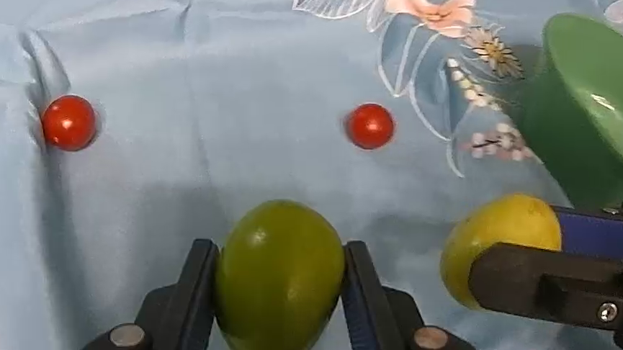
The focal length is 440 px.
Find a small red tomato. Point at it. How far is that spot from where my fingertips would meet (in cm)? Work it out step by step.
Where the fingertips would meet: pixel (283, 257), depth ~ 13.1 cm
Small red tomato: pixel (369, 124), depth ~ 26.5 cm
Forward = object depth - fingertip depth = 26.5 - 13.1 = 13.4 cm
Right of the fingertips ~ 5.2 cm
Down from the fingertips ~ -4.5 cm
Straight-line distance = sqrt(forward**2 + right**2 + down**2) = sqrt(13.4**2 + 5.2**2 + (-4.5)**2) = 15.1 cm
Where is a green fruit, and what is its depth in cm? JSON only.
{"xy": [281, 258], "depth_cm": 9.9}
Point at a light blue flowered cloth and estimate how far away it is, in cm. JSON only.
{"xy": [225, 1], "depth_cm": 30.2}
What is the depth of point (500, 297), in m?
0.10
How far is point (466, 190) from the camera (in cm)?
26.3
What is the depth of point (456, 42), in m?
0.31
